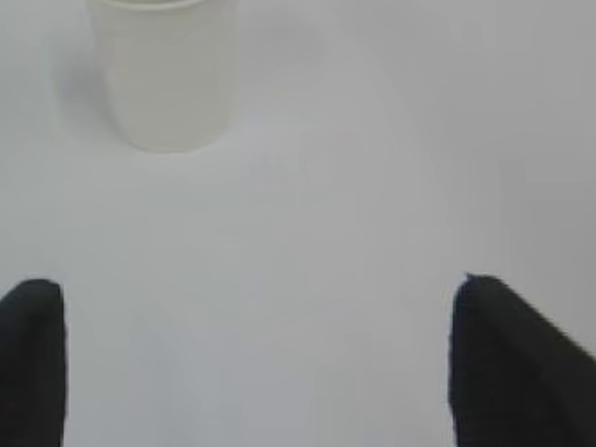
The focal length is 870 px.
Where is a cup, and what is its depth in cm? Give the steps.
Location: (160, 29)
Endpoints: (94, 30), (236, 30)
Size in pixels = 236 - 94 = 142 px
True size ≈ 5.6 cm
Distance from the camera = focal length · true size / size in pixels = 870 · 5.6 / 142 = 34.3 cm
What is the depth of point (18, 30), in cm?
45.2
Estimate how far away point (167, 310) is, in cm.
30.4
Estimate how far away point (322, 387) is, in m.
0.28
